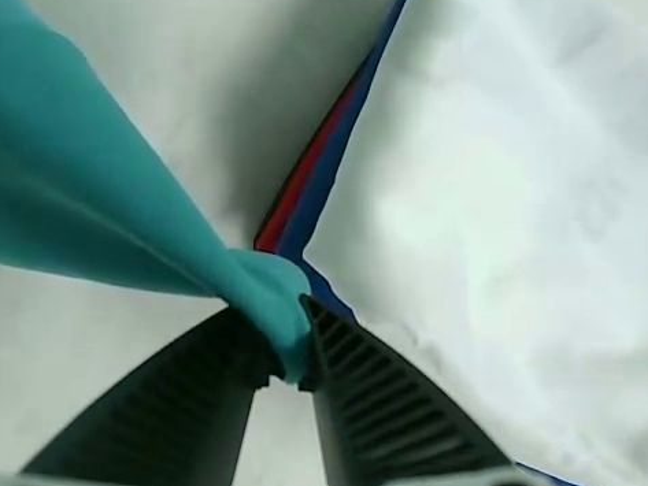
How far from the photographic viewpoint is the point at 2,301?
0.694 feet

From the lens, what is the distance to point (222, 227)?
22.6 cm

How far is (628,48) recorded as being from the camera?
198 millimetres

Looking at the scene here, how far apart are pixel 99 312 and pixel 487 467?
168mm

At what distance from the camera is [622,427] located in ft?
0.603

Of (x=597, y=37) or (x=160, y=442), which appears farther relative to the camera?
(x=597, y=37)

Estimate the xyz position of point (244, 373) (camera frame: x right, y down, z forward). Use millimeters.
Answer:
(-14, 24, 113)

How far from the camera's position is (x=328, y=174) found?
18.9 centimetres

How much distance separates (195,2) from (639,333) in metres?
0.184

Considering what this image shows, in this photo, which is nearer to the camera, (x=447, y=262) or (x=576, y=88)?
(x=447, y=262)

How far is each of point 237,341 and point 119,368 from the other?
12.1 cm

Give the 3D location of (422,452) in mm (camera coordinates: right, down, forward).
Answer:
(14, 29, 88)

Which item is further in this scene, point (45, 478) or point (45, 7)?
point (45, 7)

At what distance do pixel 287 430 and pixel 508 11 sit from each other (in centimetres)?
16.7

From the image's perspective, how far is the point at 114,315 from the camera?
220 millimetres

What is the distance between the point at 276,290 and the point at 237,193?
10.0 cm

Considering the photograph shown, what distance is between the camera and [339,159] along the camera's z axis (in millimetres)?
189

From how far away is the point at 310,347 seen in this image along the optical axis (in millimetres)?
122

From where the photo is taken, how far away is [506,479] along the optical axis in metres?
0.080

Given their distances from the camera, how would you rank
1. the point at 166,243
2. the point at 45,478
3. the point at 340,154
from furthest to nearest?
the point at 340,154 > the point at 166,243 > the point at 45,478

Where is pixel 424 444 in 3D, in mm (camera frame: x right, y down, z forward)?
(14, 29, 90)

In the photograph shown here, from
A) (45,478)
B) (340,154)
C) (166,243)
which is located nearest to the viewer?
(45,478)

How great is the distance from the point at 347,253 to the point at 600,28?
0.388 ft
